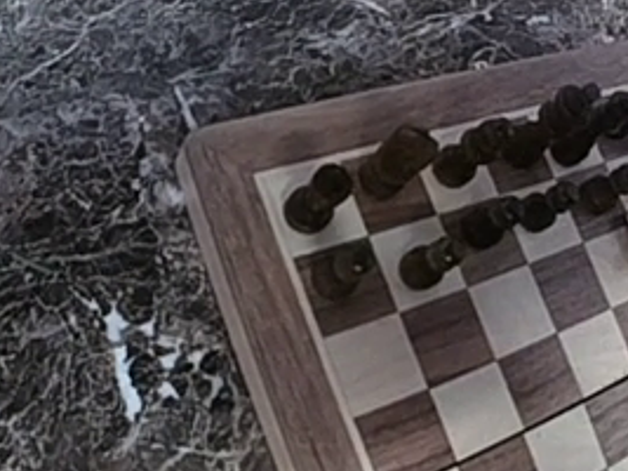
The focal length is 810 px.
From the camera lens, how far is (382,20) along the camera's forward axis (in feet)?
1.171

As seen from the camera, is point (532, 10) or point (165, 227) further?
point (532, 10)

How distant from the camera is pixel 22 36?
0.300 metres

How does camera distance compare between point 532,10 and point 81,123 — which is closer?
point 81,123

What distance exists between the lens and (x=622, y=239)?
331 mm

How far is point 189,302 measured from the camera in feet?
0.957

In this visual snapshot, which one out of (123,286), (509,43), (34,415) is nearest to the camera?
(34,415)

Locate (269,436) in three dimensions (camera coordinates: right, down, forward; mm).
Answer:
(-16, 70, 276)

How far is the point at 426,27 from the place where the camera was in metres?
0.364

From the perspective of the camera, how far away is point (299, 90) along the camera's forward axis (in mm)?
332

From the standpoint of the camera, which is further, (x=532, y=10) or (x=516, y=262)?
(x=532, y=10)

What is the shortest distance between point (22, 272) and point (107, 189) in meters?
0.045

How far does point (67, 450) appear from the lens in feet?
0.862

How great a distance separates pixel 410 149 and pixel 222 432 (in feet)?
0.391

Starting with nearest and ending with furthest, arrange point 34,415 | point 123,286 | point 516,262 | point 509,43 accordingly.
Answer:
1. point 34,415
2. point 123,286
3. point 516,262
4. point 509,43

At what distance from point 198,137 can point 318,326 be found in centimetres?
7.9

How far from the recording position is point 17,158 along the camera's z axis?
28.6 cm

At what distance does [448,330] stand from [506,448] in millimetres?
49

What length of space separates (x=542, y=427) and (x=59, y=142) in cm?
21.1

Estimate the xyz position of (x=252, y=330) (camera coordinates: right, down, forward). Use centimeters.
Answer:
(-2.0, 3.2, 27.0)

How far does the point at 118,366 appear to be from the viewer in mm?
277

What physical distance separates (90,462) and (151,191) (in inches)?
4.02

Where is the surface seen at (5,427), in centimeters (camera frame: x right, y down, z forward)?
(-10.5, 6.7, 25.8)
